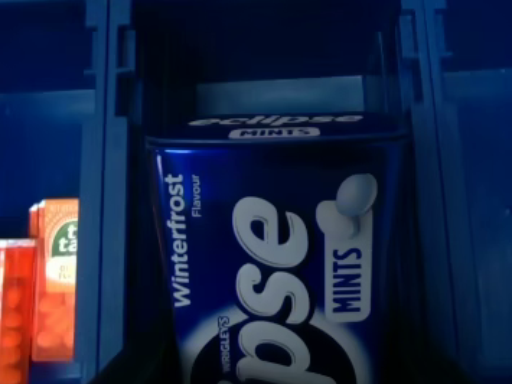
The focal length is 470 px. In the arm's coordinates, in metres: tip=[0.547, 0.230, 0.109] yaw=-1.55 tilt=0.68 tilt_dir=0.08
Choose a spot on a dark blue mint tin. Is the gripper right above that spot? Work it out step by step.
Dark blue mint tin: pixel (267, 283)
Going straight down, the gripper lands at: (296, 302)
Offset right in the picture ≈ -0.003 m
Offset up in the picture ≈ 0.006 m
Picture right, in the arm's axes = (cos(yaw), sin(yaw)) = (cos(-1.55), sin(-1.55)) = (0.021, -1.000)
Picture up, in the arm's axes = (-sin(yaw), cos(yaw)) = (1.000, 0.021)
Move = offset right · picture right + offset up · picture up = -0.003 · (0.021, -1.000) + 0.006 · (1.000, 0.021) = (0.006, 0.003) m
New position = tip + move = (0.547, 0.230) + (0.006, 0.003) = (0.553, 0.233) m
Length of the move = √(0.006² + 0.003²) = 0.007 m
Lined up (within 0.02 m)? 0.007 < 0.02, so yes
